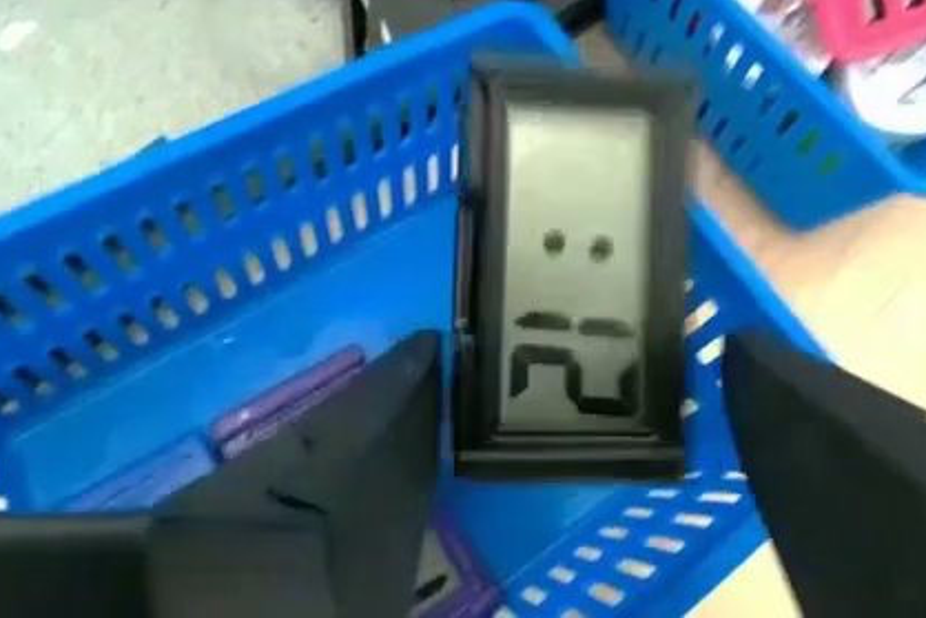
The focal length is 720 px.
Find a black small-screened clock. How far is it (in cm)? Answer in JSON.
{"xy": [566, 297], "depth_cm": 9.7}
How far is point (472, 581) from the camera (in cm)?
15.2
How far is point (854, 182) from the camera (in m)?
0.172
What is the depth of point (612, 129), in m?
0.099
